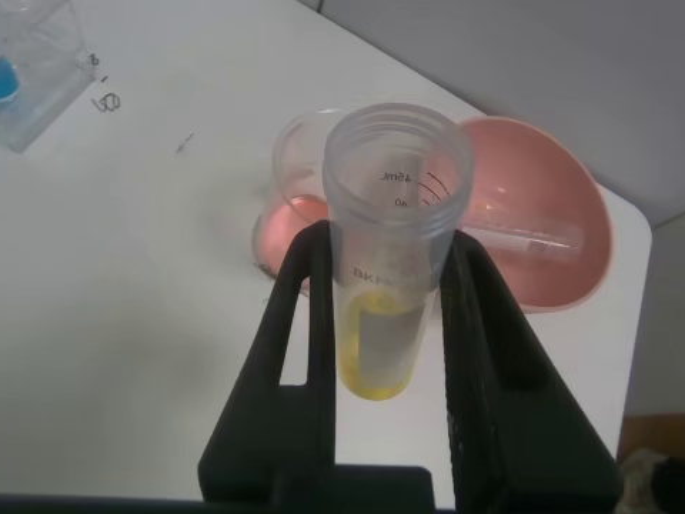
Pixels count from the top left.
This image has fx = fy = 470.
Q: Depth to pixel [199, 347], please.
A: 0.299 m from the camera.
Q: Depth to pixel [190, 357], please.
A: 0.295 m from the camera.
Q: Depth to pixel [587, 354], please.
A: 0.378 m from the camera.
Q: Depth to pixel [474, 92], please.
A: 0.433 m from the camera.
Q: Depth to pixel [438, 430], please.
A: 0.321 m from the camera.
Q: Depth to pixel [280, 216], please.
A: 0.345 m from the camera.
